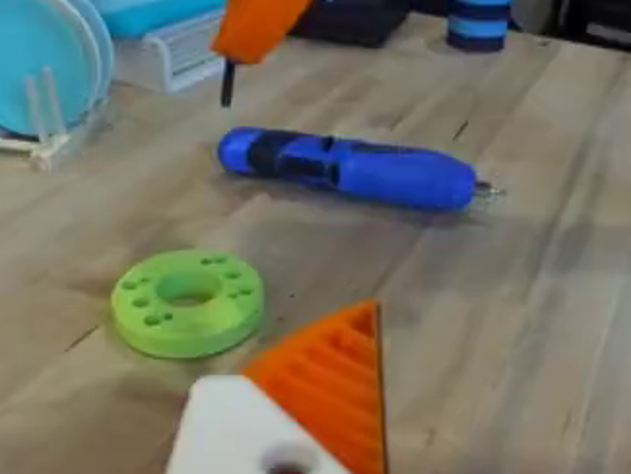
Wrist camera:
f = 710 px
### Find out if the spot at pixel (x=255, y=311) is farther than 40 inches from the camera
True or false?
False

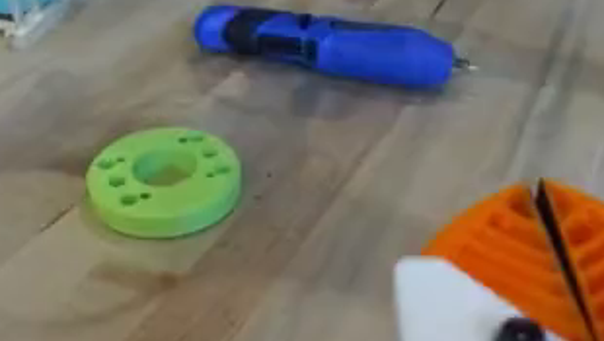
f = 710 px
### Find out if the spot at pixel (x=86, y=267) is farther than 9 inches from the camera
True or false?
True

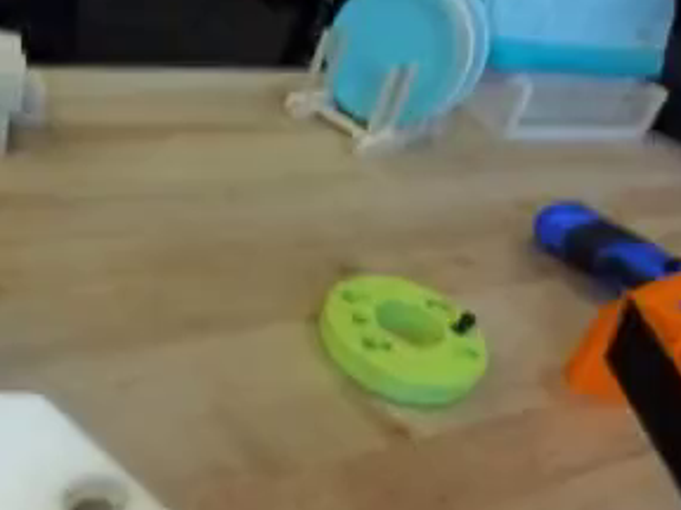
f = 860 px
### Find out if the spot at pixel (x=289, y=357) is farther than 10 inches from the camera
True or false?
True

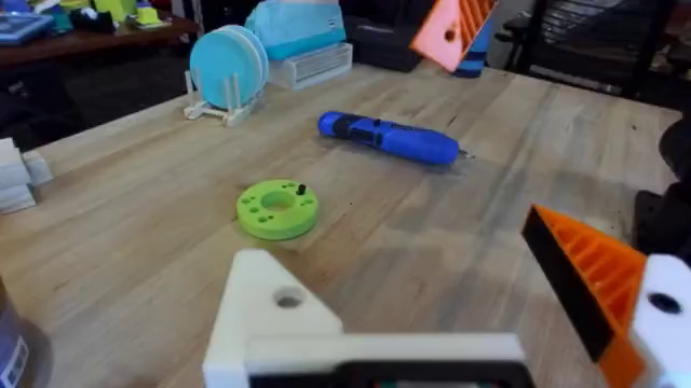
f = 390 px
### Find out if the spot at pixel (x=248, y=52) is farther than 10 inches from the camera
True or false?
True

